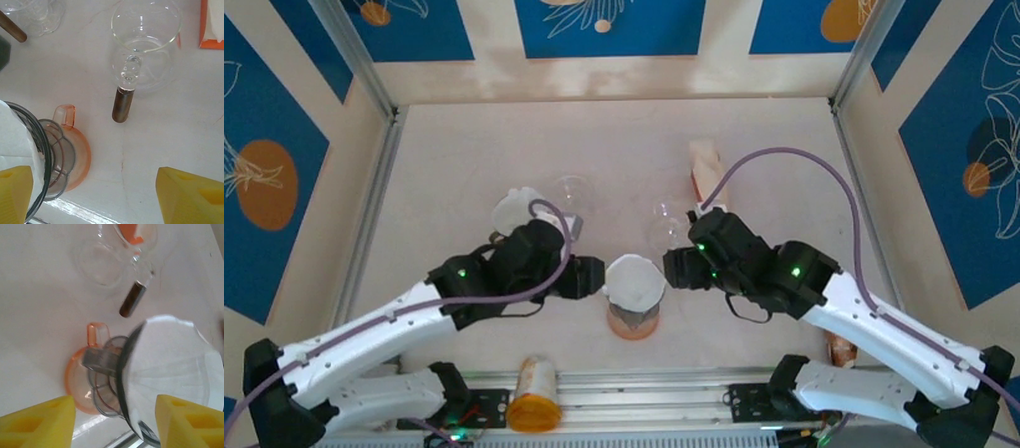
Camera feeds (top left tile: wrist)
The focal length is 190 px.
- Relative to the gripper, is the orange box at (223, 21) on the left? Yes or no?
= No
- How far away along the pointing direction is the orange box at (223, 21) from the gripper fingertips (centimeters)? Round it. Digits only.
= 21
